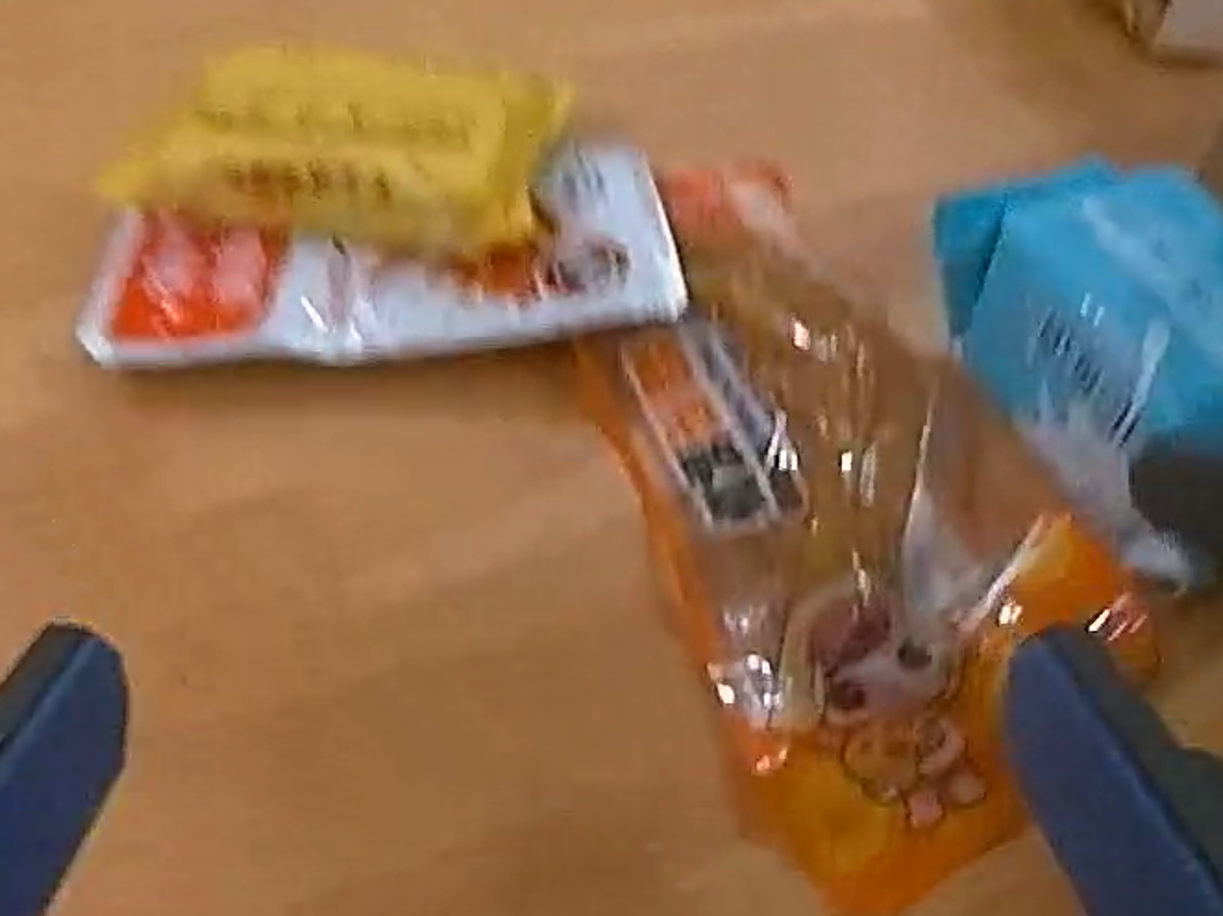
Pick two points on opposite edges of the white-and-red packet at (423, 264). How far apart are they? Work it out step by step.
Real size ≈ 13.4 cm
Opposite edges: (80, 317), (669, 227)
Size in pixels = sqrt((669 - 80)^2 + (317 - 227)^2) = 596 px
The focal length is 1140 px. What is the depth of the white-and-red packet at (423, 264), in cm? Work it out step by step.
Depth = focal length * real size / size in pixels = 1140 * 13.4 / 596 = 25.6 cm
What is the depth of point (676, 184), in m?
0.286
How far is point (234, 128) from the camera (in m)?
0.256
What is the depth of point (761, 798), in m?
0.178
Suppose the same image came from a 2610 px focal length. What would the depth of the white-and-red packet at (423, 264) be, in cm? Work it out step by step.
Depth = focal length * real size / size in pixels = 2610 * 13.4 / 596 = 58.7 cm
